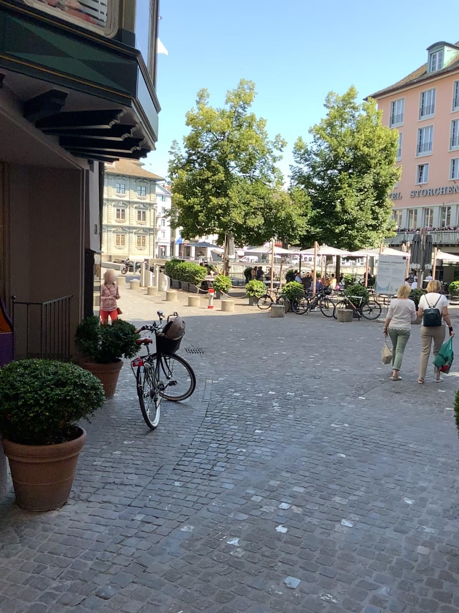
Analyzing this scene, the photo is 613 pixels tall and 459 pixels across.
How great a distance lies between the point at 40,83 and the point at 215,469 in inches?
133

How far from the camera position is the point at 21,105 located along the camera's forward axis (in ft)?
13.9

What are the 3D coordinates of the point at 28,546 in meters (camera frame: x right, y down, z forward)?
(-1.21, 1.44, 3.05)

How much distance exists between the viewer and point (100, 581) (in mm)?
2711

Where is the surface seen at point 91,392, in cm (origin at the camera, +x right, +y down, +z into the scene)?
(-99, 62, 361)

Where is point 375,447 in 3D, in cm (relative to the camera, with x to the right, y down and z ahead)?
(141, 139, 498)

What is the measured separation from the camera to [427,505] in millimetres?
3773

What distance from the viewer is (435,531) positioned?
338 cm

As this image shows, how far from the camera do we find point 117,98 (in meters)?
4.32

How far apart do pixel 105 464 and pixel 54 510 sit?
867 millimetres

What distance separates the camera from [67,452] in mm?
3451

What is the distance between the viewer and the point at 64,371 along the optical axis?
359 centimetres

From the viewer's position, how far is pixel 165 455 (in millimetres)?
4641

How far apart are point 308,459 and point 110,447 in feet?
6.02

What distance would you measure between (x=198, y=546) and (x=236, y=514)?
49 cm

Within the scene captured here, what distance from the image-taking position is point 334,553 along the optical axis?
3.08 meters
